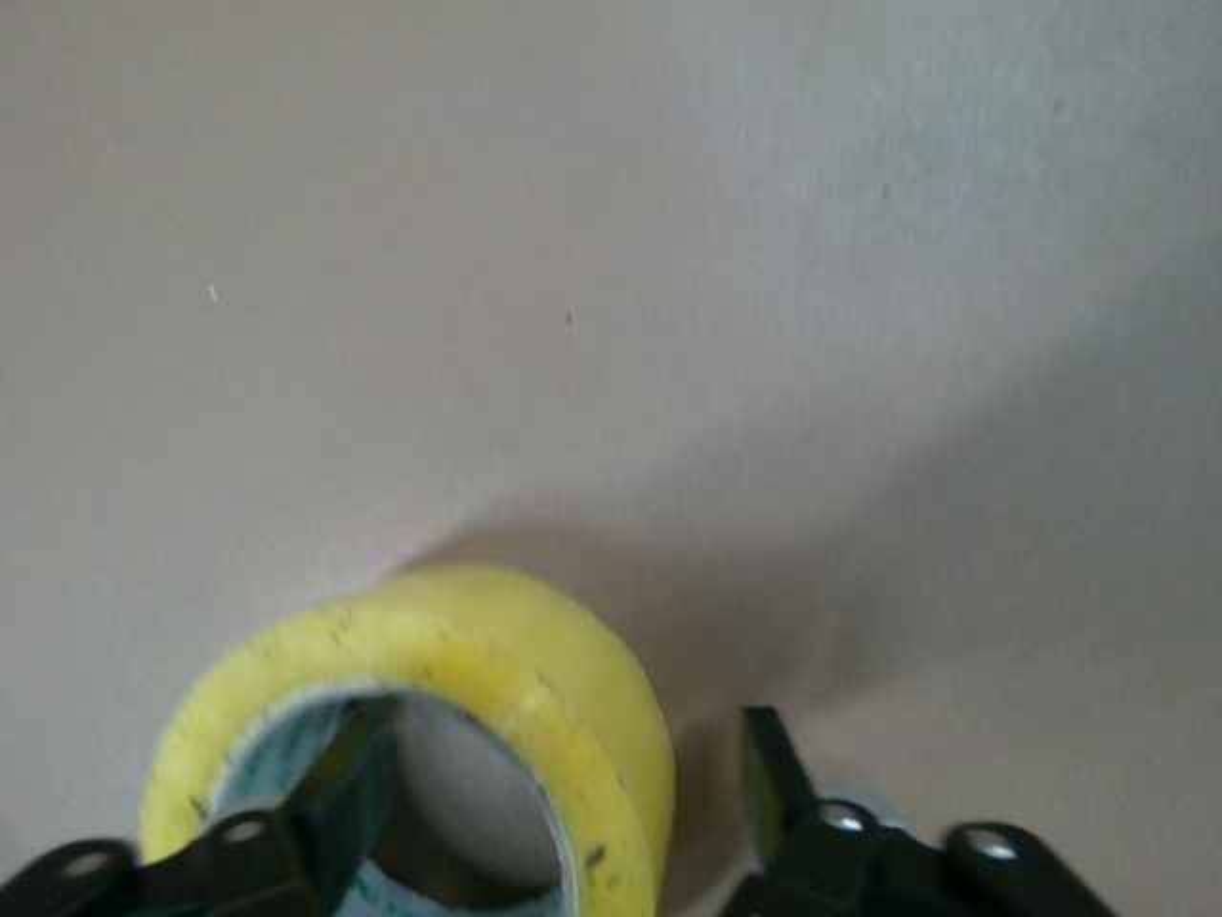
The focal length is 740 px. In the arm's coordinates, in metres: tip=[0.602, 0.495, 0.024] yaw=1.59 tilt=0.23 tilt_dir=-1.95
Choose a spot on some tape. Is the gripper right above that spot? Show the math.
Tape: at (499, 652)
Going straight down, the gripper lands at: (566, 730)
Offset right in the picture ≈ -0.006 m
Offset up in the picture ≈ 0.024 m
Picture right, in the arm's axes = (cos(yaw), sin(yaw)) = (cos(1.59), sin(1.59)) = (-0.019, 1.000)
Picture up, in the arm's axes = (-sin(yaw), cos(yaw)) = (-1.000, -0.019)
Move = offset right × picture right + offset up × picture up = -0.006 × (-0.019, 1.000) + 0.024 × (-1.000, -0.019) = (-0.024, -0.006) m
Target = tip + move = (0.602, 0.495) + (-0.024, -0.006) = (0.578, 0.489) m
Length of the move = √((-0.024)² + (-0.006)²) = 0.025 m
Lined up (within 0.02 m)? 0.025 ≥ 0.02, so no
